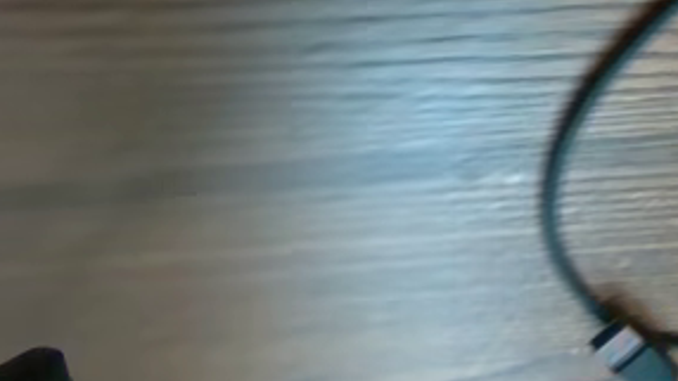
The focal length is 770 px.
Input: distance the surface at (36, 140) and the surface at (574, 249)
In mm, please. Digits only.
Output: 132
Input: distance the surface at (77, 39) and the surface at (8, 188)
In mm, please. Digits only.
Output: 47
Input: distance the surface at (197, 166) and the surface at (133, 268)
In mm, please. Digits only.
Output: 41
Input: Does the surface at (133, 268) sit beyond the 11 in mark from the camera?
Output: no
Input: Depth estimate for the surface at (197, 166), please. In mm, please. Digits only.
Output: 180
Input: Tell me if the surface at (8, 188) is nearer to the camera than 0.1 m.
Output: no
